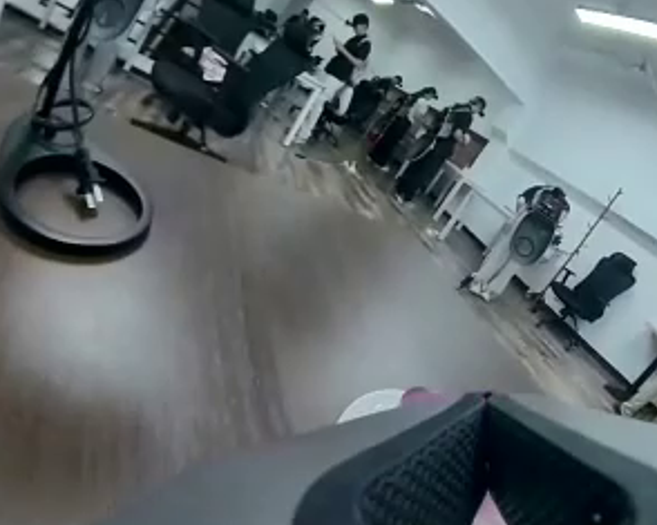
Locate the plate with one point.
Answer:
(374, 403)

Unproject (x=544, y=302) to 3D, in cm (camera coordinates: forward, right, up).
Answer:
(328.9, 237.6, -51.8)

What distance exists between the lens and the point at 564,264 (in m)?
3.17

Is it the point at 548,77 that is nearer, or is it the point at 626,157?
the point at 626,157

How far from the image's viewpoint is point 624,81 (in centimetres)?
271.4

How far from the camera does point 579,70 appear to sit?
3.26 m

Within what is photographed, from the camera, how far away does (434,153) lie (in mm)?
4244

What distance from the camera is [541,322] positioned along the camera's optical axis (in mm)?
3070

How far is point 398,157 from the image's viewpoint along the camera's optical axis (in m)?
4.73

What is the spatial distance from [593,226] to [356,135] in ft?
11.53

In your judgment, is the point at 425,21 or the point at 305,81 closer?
the point at 305,81

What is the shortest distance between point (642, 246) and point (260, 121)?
454.2 cm

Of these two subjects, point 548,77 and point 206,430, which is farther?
point 548,77

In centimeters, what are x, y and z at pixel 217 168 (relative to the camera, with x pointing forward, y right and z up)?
(54.3, -17.4, 13.9)

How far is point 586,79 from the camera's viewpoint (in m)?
3.17

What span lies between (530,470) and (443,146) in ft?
15.20

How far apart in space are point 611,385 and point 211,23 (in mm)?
4907

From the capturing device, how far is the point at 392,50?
14.502ft
